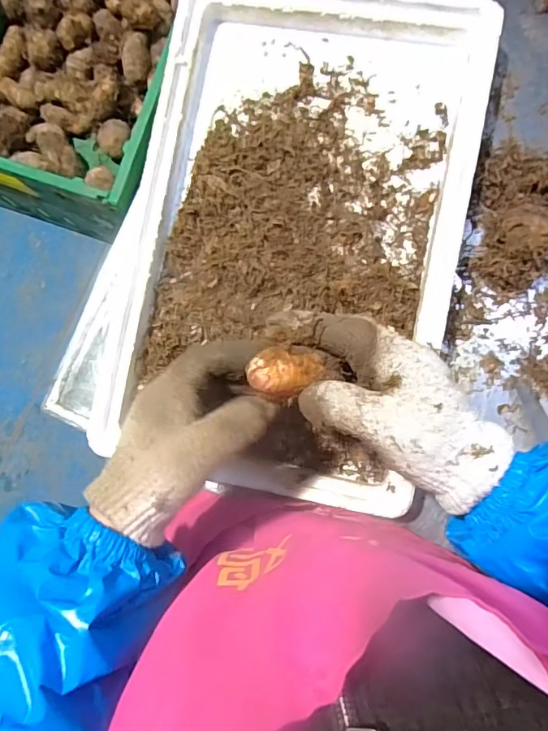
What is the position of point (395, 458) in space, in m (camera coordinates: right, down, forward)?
(0.077, 0.059, 0.312)

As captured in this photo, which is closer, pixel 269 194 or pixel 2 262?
pixel 269 194

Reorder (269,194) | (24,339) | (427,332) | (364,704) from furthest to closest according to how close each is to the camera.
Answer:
(24,339), (269,194), (427,332), (364,704)

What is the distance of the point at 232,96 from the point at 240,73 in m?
0.024

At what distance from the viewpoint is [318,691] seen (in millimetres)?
175

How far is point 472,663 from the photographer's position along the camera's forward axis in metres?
0.198

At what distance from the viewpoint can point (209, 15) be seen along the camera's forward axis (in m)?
0.504

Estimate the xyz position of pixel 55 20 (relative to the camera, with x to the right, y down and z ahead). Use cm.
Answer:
(-30.2, -47.4, 71.6)

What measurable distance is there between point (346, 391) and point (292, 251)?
203 millimetres

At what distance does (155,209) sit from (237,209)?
0.077m

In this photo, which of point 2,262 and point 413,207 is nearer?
point 413,207

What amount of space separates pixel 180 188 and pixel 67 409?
9.83 inches

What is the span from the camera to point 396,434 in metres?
0.307

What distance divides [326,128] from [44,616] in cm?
46.5

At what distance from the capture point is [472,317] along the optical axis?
478mm

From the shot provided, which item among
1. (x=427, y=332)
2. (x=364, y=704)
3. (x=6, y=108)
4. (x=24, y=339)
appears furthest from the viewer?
(x=24, y=339)

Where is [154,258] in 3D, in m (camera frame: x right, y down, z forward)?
(-0.114, -0.101, 0.479)

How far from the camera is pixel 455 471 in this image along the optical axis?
305 millimetres

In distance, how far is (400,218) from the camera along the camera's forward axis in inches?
18.79

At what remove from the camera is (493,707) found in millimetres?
183

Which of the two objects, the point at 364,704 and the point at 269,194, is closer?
the point at 364,704

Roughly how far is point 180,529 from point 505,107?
0.515 m

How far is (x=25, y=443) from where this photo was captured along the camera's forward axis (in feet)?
4.185
